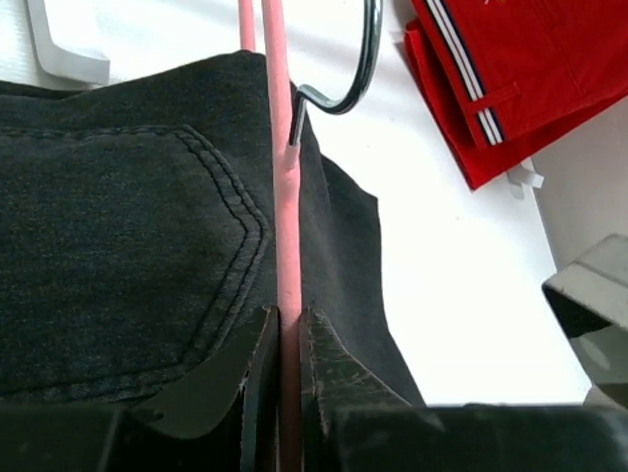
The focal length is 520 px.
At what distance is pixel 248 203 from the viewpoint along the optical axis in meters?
0.201

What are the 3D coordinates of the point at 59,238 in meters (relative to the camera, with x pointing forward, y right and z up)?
(0.184, -0.091, -0.001)

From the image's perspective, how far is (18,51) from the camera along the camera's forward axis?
0.283 metres

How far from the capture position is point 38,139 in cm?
21.3

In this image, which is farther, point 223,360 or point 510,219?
point 510,219

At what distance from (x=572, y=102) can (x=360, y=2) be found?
22.5 cm

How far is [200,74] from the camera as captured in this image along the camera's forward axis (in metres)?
0.242

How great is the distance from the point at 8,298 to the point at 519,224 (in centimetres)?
53.9

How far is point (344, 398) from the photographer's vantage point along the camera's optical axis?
81 millimetres

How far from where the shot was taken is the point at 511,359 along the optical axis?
0.497 meters

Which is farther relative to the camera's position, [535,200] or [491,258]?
[535,200]

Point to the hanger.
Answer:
(282,132)

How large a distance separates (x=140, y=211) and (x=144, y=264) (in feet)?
0.074

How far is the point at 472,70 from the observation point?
0.526 meters

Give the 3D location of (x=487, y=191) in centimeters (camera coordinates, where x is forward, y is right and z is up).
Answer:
(57.2, 18.9, 4.8)

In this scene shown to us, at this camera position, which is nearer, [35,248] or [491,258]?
[35,248]

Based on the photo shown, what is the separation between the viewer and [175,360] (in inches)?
6.66

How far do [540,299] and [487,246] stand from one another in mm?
99
